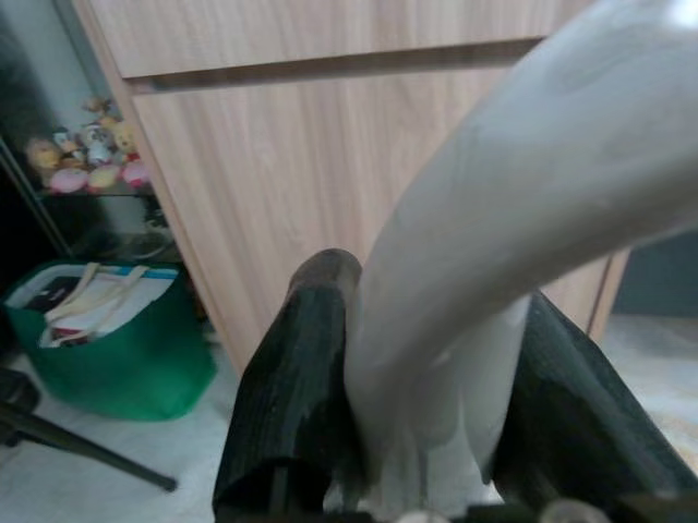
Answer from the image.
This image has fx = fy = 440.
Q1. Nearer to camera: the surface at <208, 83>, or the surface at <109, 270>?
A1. The surface at <208, 83> sits closer.

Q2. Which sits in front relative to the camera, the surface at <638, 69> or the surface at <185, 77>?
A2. Pretty sure it's the surface at <638, 69>.

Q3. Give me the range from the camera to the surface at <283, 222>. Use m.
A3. Around 0.557 m.

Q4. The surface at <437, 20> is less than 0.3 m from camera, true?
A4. no

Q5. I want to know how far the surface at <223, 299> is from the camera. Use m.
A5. 0.671 m from the camera.

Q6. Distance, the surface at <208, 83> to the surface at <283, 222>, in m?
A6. Just about 0.179 m.

